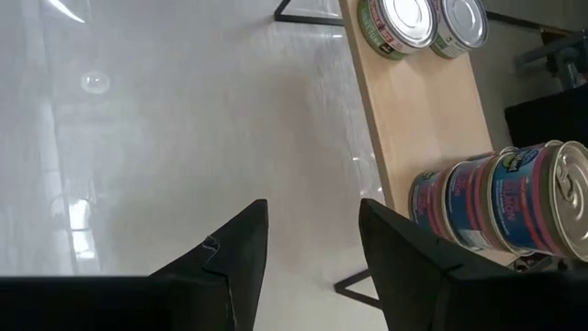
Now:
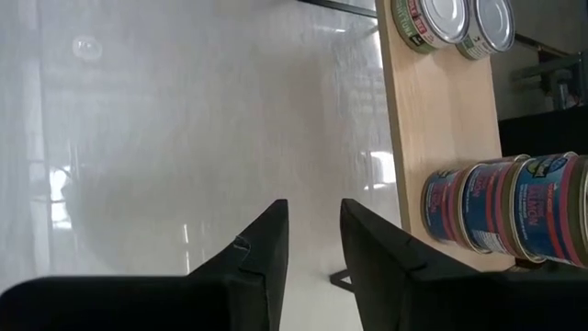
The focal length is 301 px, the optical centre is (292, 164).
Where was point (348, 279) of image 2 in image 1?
[354, 287]
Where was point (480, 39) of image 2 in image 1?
[453, 39]
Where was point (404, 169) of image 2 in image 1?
[388, 174]
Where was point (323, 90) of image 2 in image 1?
[310, 103]
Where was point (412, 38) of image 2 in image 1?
[381, 47]
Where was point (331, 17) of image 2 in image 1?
[311, 32]
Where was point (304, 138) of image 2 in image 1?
[295, 151]
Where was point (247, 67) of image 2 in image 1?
[232, 90]
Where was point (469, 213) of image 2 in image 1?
[453, 213]
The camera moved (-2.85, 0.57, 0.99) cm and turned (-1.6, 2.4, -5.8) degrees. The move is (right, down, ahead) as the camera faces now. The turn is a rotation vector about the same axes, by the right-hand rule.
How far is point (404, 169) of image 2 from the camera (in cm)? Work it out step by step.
Same point in image 1: (388, 174)
Lens distortion: small
Without the rotation = (388, 174) rotated by (1.6, -2.4, 5.8) degrees = (373, 174)
Parallax in x = 373 − 404 = -31 px
Pixels from centre = 373 − 292 = 81 px
Depth = (focal length × move right − pixels from centre × move ahead) / parallax = (301 × (-2.85) − 81 × 0.99) / (-31) = (-857.85 − 80.19) / (-31) = -938.04 / (-31) = 30.3 cm
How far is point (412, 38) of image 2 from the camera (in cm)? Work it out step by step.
Same point in image 1: (381, 47)
Lens distortion: small
Without the rotation = (381, 47) rotated by (1.6, -2.4, 5.8) degrees = (380, 48)
Parallax in x = 380 − 412 = -32 px
Pixels from centre = 380 − 292 = 88 px
Depth = (focal length × move right − pixels from centre × move ahead) / parallax = (301 × (-2.85) − 88 × 0.99) / (-32) = (-857.85 − 87.12) / (-32) = -944.97 / (-32) = 29.5 cm
